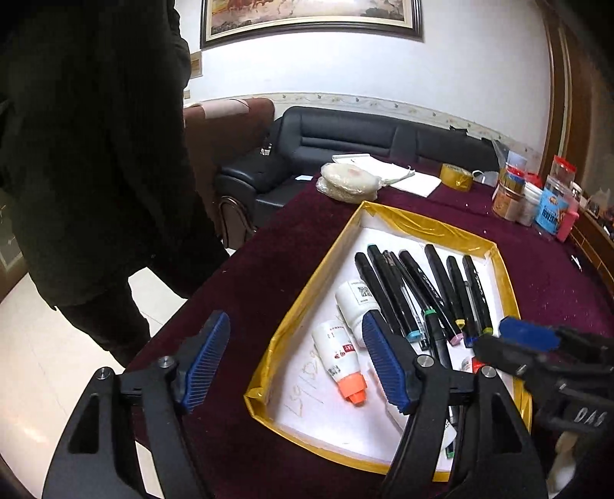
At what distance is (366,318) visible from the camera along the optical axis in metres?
0.109

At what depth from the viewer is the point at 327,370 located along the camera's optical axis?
0.545ft

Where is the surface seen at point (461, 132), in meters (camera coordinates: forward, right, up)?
(1.198, 1.168, 0.851)

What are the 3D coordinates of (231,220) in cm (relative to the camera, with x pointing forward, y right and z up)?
(141.4, -39.2, 20.4)

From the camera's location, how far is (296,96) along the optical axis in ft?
5.193

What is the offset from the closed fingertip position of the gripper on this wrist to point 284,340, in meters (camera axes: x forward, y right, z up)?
(0.042, -0.008, -0.032)

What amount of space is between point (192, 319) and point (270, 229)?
176 mm

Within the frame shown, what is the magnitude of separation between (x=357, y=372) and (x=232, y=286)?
0.512 feet

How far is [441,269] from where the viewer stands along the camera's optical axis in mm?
257

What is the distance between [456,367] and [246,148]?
63.59 inches

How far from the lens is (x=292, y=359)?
183 millimetres

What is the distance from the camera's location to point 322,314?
22.2 cm

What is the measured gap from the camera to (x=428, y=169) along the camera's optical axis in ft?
2.153

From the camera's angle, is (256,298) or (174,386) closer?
(174,386)

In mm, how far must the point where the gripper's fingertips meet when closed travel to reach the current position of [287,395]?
78

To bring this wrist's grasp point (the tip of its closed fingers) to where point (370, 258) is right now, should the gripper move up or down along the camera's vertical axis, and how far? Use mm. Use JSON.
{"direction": "up", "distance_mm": 28}

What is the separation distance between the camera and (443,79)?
1.093 meters

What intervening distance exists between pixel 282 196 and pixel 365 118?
809 mm

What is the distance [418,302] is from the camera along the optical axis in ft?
0.752

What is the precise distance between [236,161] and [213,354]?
4.667ft

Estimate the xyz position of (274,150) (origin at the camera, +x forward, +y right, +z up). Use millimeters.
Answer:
(1548, -143, 721)

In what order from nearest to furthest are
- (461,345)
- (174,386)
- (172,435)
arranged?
1. (172,435)
2. (174,386)
3. (461,345)

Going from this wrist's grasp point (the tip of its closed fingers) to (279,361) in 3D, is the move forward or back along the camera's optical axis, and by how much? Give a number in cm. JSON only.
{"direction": "forward", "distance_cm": 3.9}

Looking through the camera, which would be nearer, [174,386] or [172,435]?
[172,435]

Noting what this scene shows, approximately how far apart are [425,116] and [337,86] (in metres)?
0.690

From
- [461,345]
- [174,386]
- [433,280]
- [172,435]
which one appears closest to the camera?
[172,435]

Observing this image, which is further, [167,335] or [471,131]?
[471,131]
